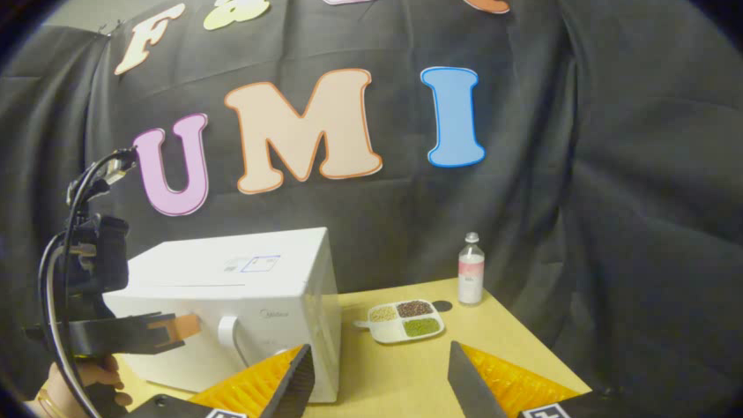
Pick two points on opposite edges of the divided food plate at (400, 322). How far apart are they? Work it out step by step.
Physical size ≈ 17.1 cm
Edge pixels: (362, 327), (440, 316)
Apparent size = √((440 - 362)² + (327 - 316)²) = 79 px
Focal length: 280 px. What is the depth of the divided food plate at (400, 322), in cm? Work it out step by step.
Depth = focal length × physical size / apparent size = 280 × 17.1 / 79 = 60.6 cm
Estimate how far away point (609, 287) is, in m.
0.637
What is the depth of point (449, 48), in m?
0.575
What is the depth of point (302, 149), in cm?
62.0
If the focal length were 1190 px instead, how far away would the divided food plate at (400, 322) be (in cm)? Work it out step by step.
Depth = focal length × physical size / apparent size = 1190 × 17.1 / 79 = 257.6 cm
